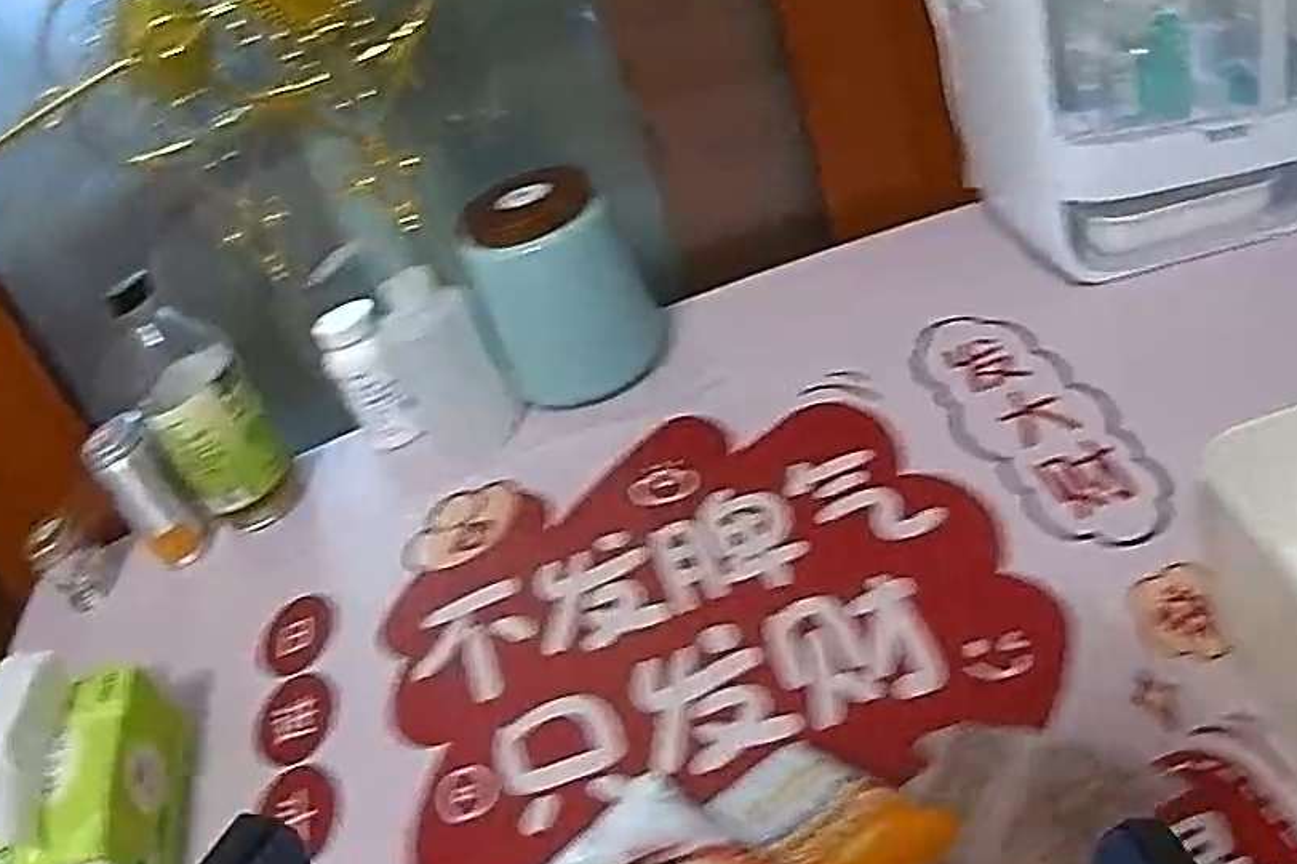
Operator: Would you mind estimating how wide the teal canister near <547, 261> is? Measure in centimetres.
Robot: 9.8 cm.
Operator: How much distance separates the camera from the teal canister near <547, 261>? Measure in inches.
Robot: 22.5 in.
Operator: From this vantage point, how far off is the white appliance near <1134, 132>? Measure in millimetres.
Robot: 506 mm.
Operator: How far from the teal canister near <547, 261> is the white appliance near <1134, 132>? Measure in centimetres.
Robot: 36.5 cm.
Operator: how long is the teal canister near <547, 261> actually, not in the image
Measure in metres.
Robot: 0.157 m.
